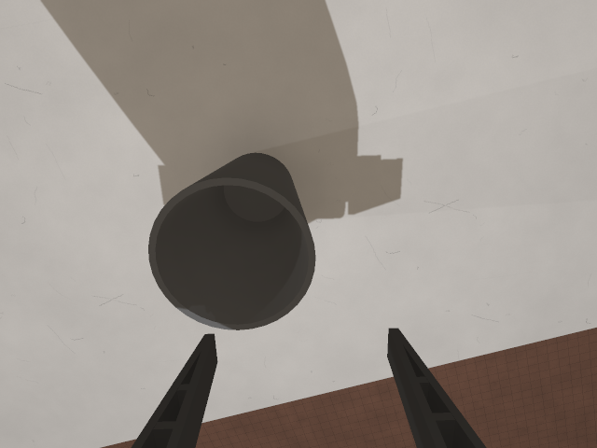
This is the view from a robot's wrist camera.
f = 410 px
<question>How much farther into the scene does the spot at (110, 100) lie than the spot at (283, 193)? A rough figure will do.</question>
<answer>88 mm.</answer>
<question>Determine whether the cup near (234, 245) is positioned at a distance of less than 430 mm from the camera.</question>
<answer>Yes.</answer>
<question>Find the depth of the spot at (471, 210). A rough figure will do.</question>
<answer>284 mm.</answer>
